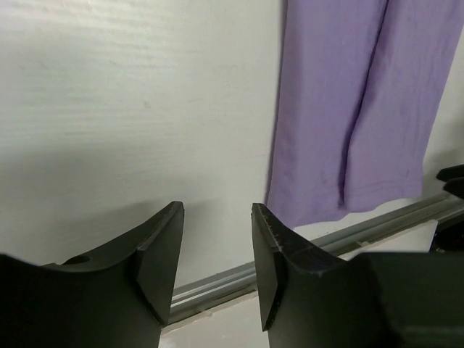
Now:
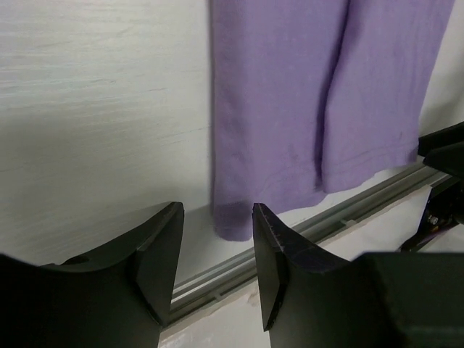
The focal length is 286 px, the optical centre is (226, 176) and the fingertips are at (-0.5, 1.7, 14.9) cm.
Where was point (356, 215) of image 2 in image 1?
[371, 239]
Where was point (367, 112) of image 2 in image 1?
[380, 153]
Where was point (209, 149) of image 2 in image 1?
[267, 170]
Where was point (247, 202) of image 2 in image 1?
[289, 212]
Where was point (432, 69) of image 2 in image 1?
[432, 124]
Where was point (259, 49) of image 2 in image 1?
[307, 104]
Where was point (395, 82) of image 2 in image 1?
[402, 132]
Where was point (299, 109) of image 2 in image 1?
[330, 147]
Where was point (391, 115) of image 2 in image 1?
[399, 157]
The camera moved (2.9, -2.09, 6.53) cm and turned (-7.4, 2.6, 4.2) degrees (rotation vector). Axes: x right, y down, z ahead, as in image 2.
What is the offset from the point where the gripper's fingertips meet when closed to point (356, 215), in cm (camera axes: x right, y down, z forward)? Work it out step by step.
Match in image 1: (371, 239)
Lens distortion: small
Without the rotation = (371, 239) rotated by (7.4, -2.6, -4.2) degrees = (355, 190)
Disparity in y = 190 - 215 = -25 px
Pixels from centre = 190 - 176 = 14 px
Depth = (focal length * move down - pixels from centre * move ahead) / disparity = (286 * (-2.09) - 14 * 6.53) / (-25) = (-597.74 - 91.42) / (-25) = -689.16 / (-25) = 27.6 cm
Right of the camera = (x - centre x) * depth / focal length = (356 - 226) * 27.6 / 286 = 12.5 cm
Down from the camera = (y - centre y) * depth / focal length = (215 - 176) * 27.6 / 286 = 3.8 cm
From the fingertips = (right, down, depth) - fingertips = (12.5, 3.8, 27.6) - (-0.5, 1.7, 14.9) = (13.0, 2.1, 12.7) cm
Would the fingertips close on that exact spot? no
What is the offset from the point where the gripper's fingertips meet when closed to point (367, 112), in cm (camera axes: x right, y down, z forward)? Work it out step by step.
Match in image 1: (380, 153)
Lens distortion: small
Without the rotation = (380, 153) rotated by (7.4, -2.6, -4.2) degrees = (363, 105)
Disparity in y = 105 - 112 = -7 px, too small to triangulate
Depth: about 21.3 cm
Right of the camera: about 10.7 cm
Down from the camera: about -4.8 cm
From the fingertips = (right, down, depth) - fingertips = (10.7, -4.8, 21.3) - (-0.5, 1.7, 14.9) = (11.2, -6.5, 6.4) cm
Would the fingertips close on that exact spot? no
